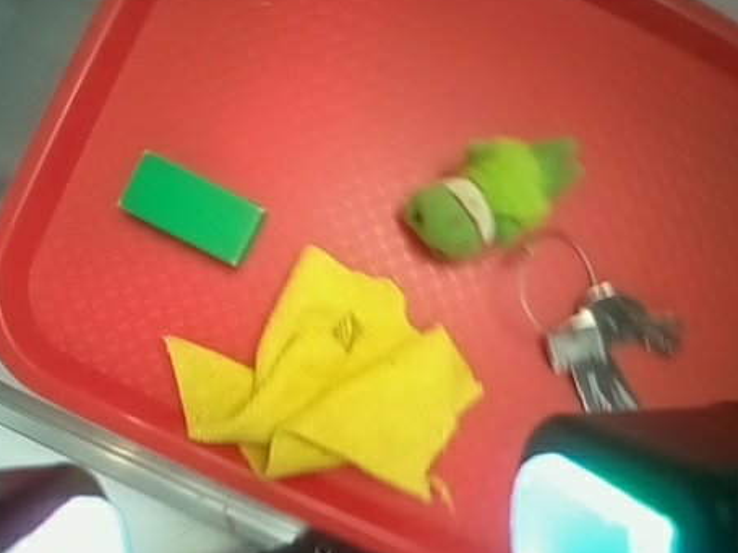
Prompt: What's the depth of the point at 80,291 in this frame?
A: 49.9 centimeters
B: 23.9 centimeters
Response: B

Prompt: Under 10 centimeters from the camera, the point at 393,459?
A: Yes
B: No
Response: B

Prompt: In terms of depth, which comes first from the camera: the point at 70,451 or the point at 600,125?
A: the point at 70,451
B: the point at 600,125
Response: A

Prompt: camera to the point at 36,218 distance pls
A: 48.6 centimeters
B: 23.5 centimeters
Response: B

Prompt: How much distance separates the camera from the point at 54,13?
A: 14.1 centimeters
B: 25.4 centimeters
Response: B

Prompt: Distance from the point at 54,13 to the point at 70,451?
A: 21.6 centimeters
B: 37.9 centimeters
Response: A

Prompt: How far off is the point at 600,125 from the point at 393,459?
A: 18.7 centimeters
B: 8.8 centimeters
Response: A

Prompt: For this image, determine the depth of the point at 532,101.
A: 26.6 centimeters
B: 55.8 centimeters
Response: A

